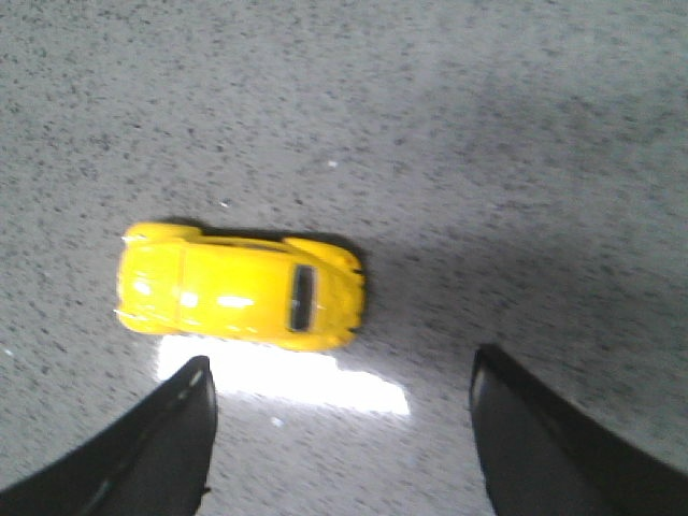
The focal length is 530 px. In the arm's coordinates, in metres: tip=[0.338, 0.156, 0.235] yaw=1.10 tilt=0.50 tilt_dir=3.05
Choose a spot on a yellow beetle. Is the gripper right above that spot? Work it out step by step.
Yellow beetle: pixel (290, 292)
Spot straight below the gripper: (406, 345)
Gap right in the picture ~ -0.041 m
Gap up in the picture ~ 0.024 m
Picture right, in the arm's axes = (cos(yaw), sin(yaw)) = (cos(1.10), sin(1.10)) = (0.454, 0.891)
Picture up, in the arm's axes = (-sin(yaw), cos(yaw)) = (-0.891, 0.454)
Move = gap right * picture right + gap up * picture up = -0.041 * (0.454, 0.891) + 0.024 * (-0.891, 0.454) = (-0.040, -0.026) m
Goal = tip + move = (0.338, 0.156) + (-0.040, -0.026) = (0.298, 0.130) m
Length of the move = sqrt((-0.040)**2 + (-0.026)**2) = 0.048 m
Lined up (within 0.02 m)? 0.048 >= 0.02, so no
